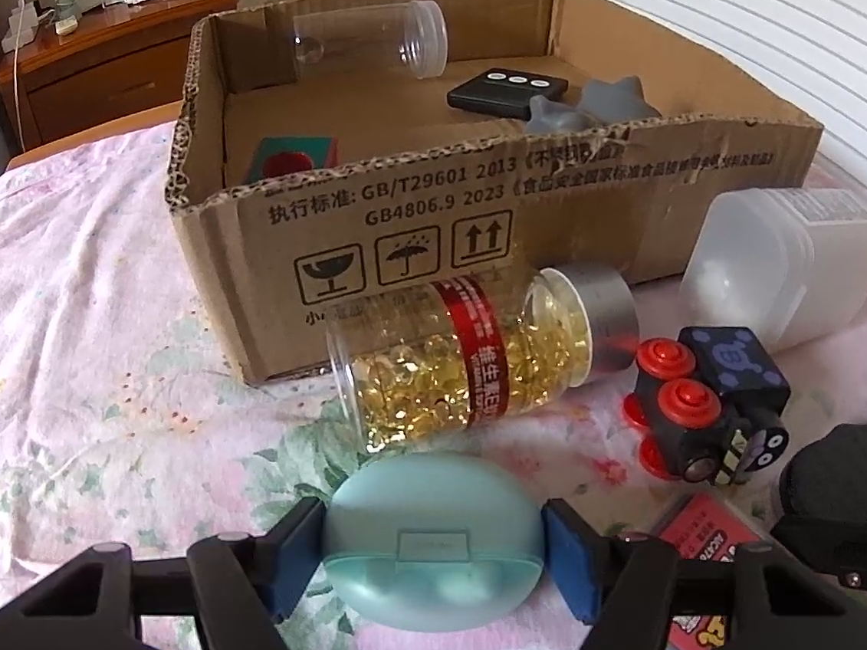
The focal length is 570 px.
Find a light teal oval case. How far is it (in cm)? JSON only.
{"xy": [435, 539], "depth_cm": 12.8}
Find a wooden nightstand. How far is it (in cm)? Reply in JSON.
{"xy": [113, 52], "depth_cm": 77.0}
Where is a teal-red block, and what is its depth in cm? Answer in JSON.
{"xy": [293, 159], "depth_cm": 17.3}
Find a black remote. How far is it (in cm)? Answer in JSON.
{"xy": [507, 90], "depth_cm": 29.1}
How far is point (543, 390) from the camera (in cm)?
16.7
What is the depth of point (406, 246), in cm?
16.6
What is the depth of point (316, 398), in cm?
18.8
